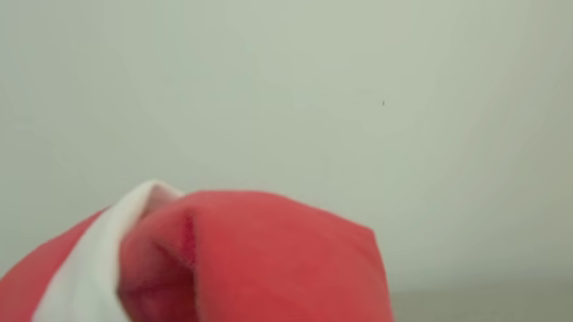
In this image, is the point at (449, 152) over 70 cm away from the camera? yes
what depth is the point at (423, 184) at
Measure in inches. roughly 36.2 in
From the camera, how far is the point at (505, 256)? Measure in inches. roughly 40.4 in
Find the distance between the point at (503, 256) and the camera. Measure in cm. roughly 102.5 cm
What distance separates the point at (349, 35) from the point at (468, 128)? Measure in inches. roughly 10.8 in
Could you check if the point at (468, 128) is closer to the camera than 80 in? yes
